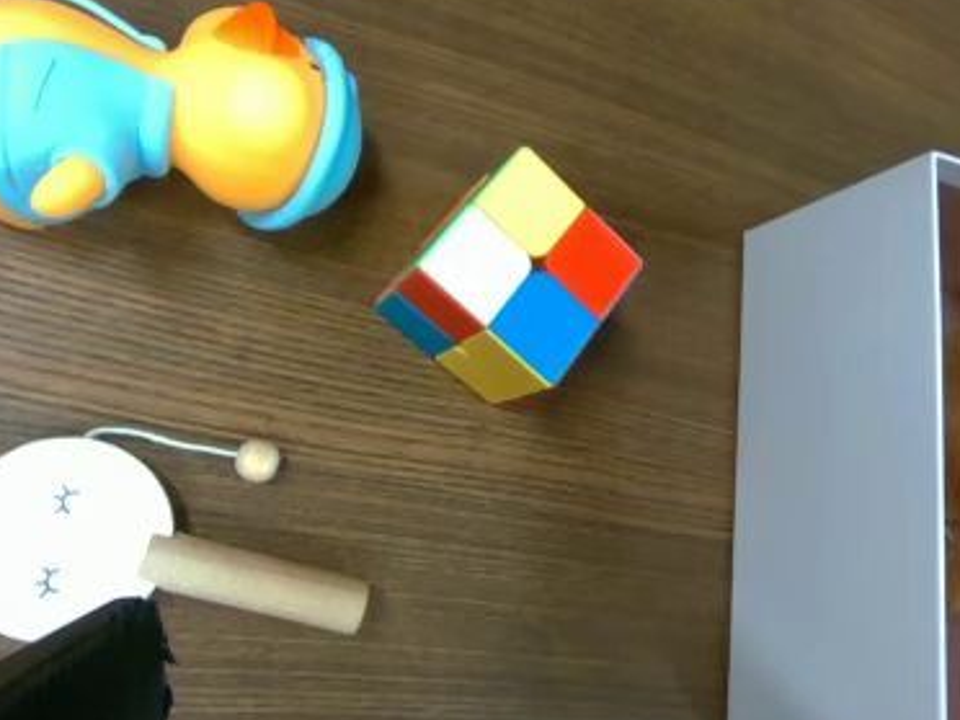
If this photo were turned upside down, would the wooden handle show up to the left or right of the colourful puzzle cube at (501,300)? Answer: right
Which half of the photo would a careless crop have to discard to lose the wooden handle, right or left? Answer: left
